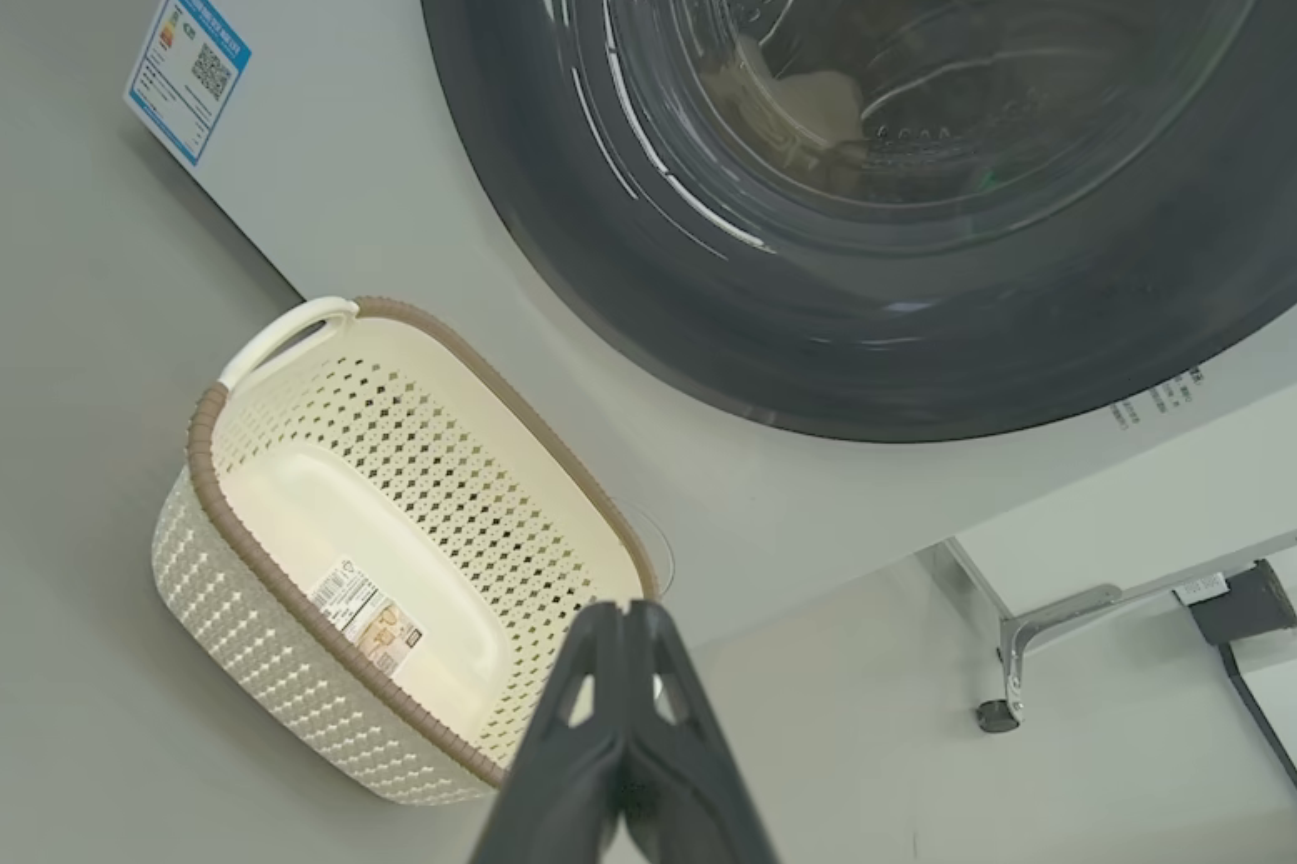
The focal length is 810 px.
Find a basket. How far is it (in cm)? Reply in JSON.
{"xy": [395, 539], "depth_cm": 58.4}
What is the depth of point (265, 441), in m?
0.516
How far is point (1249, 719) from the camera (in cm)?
287.0
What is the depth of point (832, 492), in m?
0.524
